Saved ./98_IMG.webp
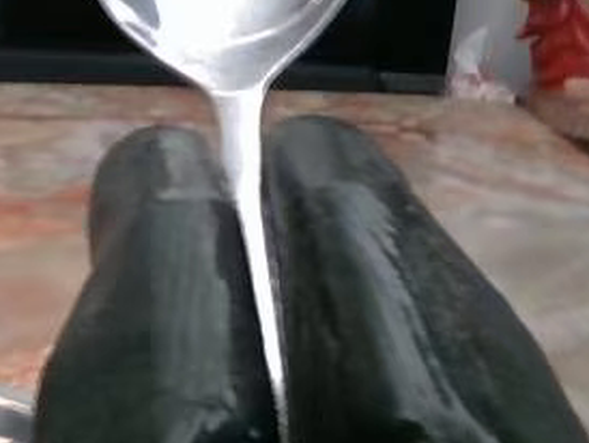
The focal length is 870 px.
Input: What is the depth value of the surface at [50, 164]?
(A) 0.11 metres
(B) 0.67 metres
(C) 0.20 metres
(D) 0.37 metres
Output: (B) 0.67 metres
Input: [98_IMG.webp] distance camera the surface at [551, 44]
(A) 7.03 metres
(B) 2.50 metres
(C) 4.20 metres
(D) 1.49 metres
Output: (D) 1.49 metres
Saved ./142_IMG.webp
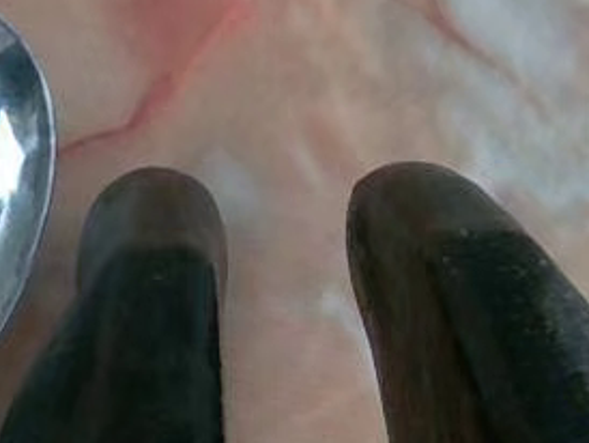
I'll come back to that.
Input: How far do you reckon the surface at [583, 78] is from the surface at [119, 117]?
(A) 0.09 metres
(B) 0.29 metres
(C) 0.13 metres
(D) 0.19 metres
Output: (C) 0.13 metres
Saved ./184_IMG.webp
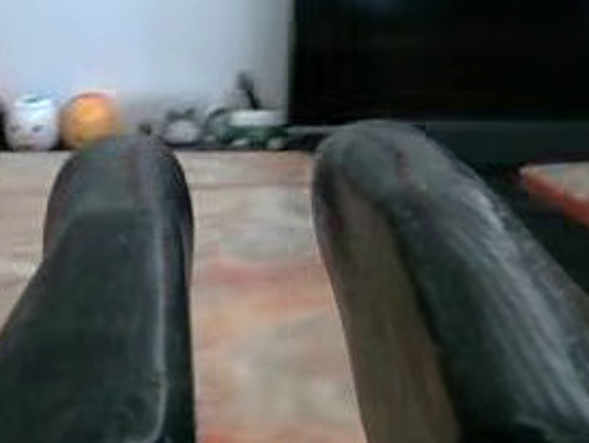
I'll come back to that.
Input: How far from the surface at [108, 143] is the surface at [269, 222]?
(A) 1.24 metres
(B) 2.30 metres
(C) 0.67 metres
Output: (C) 0.67 metres
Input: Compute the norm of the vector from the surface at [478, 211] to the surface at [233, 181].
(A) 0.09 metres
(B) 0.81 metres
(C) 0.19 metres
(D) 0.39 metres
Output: (B) 0.81 metres
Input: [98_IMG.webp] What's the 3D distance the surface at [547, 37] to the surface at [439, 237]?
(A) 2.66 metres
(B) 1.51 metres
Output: (B) 1.51 metres
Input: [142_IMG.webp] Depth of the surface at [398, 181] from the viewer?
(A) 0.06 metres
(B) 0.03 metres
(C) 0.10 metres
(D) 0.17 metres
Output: (C) 0.10 metres
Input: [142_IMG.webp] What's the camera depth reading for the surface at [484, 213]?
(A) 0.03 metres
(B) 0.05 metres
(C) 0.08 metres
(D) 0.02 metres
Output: (C) 0.08 metres
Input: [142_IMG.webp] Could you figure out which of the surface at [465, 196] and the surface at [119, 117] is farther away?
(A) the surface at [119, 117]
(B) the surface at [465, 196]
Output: (A) the surface at [119, 117]
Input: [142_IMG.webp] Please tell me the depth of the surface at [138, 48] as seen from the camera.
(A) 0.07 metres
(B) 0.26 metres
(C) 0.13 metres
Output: (C) 0.13 metres
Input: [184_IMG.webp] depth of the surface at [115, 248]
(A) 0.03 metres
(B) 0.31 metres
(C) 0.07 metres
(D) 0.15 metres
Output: (C) 0.07 metres
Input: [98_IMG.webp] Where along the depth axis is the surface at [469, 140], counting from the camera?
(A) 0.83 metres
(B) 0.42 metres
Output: (A) 0.83 metres
